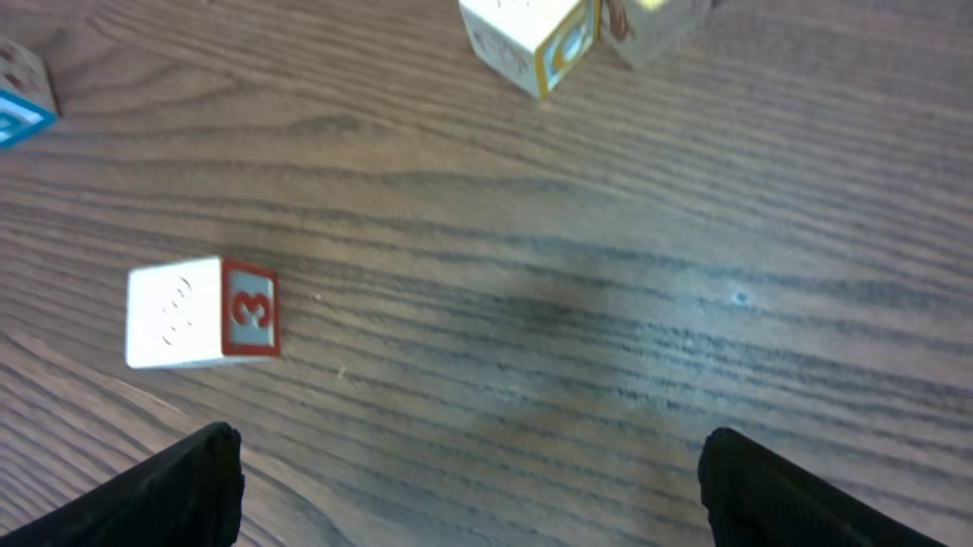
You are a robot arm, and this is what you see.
- Pulling the numbered cube at 204,324 to centre it in the picture: is the trailing edge its right or left side? Answer in JSON.
- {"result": "left"}
- Tap the pale printed cube at 28,111 on its left side, camera view. Does the pale printed cube at 28,111 end up farther or closer, relative to the numbered cube at 204,324? Answer in JSON.
- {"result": "closer"}
- Someone facing the camera is told to glance toward the pale printed cube at 28,111. With 12 o'clock straight ahead, should they glance nearer 3 o'clock or 9 o'clock? Answer in JSON.
- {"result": "3 o'clock"}
